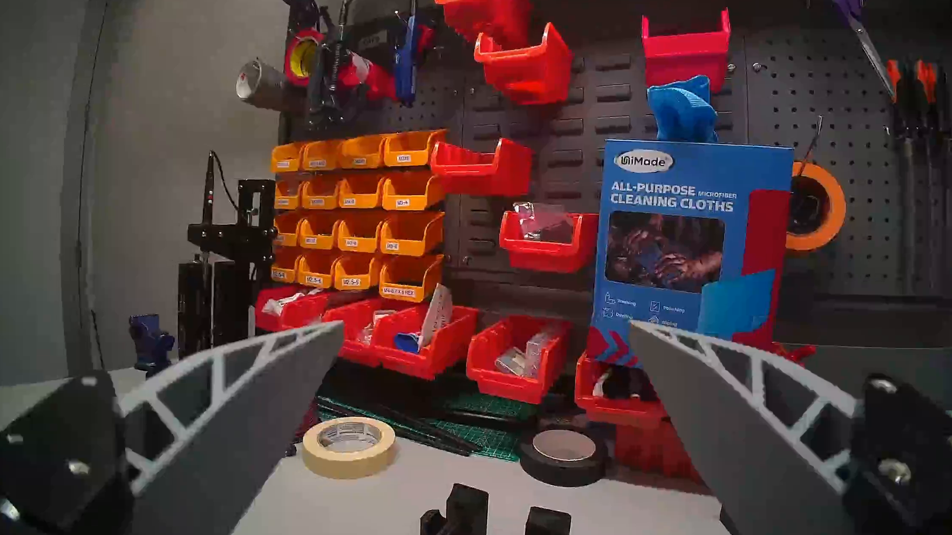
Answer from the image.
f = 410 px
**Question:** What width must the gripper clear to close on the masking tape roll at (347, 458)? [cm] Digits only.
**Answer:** 11.3

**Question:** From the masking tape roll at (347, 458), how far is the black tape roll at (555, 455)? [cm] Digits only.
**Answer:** 24.6

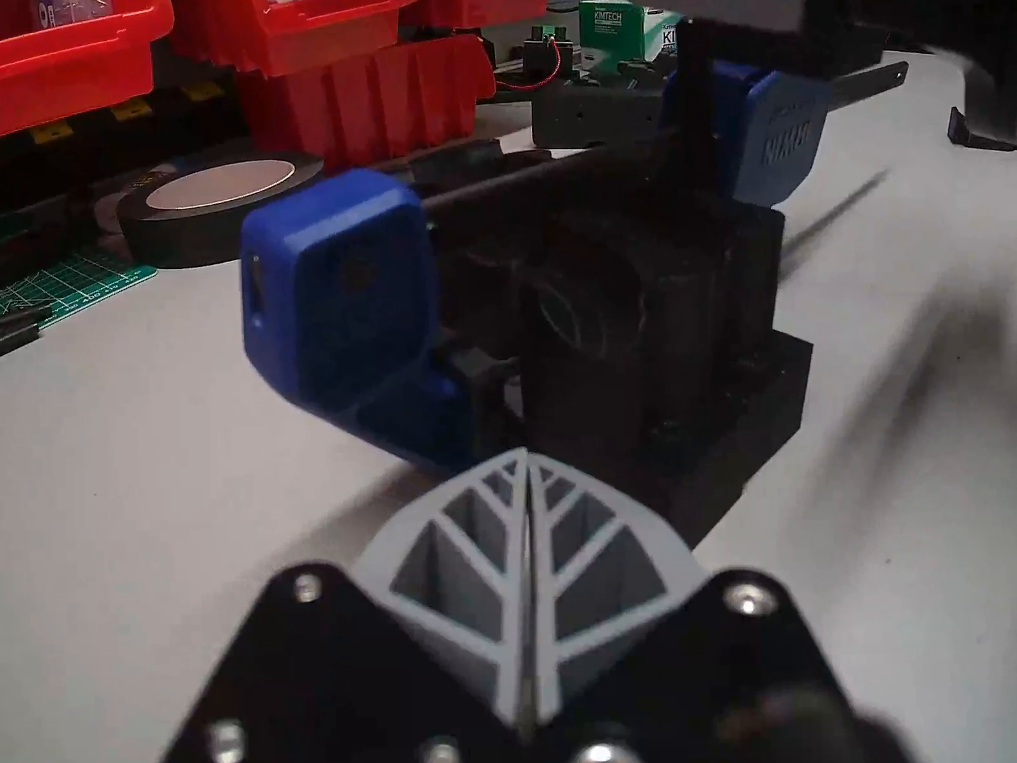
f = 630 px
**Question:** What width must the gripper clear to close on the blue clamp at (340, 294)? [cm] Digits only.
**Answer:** 3.5

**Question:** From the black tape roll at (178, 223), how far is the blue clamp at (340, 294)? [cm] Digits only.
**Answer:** 22.2

